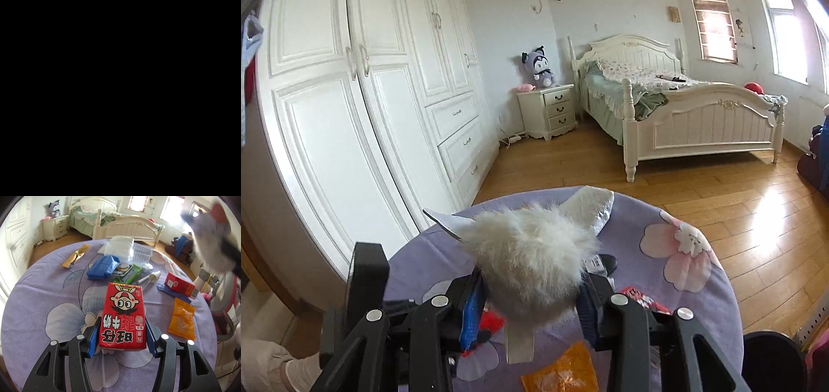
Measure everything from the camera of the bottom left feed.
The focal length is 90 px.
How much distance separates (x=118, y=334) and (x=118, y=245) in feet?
0.843

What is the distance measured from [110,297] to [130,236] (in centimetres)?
190.2

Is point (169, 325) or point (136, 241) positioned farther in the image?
point (136, 241)

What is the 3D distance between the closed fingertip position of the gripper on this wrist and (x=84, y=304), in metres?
0.063

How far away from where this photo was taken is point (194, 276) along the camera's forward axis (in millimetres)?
1753

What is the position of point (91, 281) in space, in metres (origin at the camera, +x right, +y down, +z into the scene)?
(-0.059, -0.030, 0.177)

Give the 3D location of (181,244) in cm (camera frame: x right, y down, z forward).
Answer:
(154.8, -132.8, 173.8)

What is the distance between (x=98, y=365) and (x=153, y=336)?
0.079 metres

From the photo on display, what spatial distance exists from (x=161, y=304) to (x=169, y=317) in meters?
0.032

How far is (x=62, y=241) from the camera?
153.9 centimetres

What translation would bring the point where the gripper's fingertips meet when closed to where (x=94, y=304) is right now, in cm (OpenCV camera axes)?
(-4.2, -2.3, 1.5)

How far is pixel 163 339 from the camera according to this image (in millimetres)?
69

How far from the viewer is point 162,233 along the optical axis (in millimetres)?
2609

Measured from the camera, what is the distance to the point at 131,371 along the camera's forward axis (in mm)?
92

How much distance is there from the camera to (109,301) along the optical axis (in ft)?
0.356

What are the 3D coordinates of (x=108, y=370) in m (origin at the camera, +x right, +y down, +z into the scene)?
(-0.016, 0.093, 0.090)

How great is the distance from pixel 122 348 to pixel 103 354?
4.0 cm

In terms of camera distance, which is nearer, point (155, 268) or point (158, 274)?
point (158, 274)

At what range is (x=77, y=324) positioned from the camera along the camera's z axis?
4.60 inches

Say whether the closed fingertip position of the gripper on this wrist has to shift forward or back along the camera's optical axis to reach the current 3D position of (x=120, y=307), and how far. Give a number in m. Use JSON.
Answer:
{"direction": "back", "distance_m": 0.026}

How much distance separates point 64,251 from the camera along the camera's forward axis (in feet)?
0.678

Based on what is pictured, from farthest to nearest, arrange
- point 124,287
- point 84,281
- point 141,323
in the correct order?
1. point 84,281
2. point 124,287
3. point 141,323

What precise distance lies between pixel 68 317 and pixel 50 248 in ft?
6.842

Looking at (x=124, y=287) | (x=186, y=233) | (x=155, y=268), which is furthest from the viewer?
(x=186, y=233)

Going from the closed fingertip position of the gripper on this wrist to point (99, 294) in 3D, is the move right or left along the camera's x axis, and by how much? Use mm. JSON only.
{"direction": "left", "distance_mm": 37}

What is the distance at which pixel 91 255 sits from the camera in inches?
8.93

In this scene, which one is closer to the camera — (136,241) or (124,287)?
(124,287)
